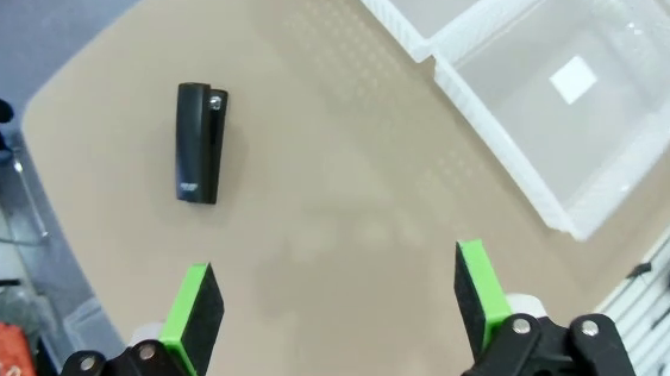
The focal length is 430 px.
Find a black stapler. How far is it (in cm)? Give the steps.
Location: (201, 105)
Edge pixels: (191, 202), (204, 83)
Size in pixels = √((204 − 191)² + (202 − 83)²) = 120 px
Real size ≈ 11.3 cm
Distance = focal length × real size ÷ size in pixels = 430 × 11.3 ÷ 120 = 40.5 cm
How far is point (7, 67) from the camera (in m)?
1.64
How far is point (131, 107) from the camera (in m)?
0.47
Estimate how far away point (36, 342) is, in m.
1.17
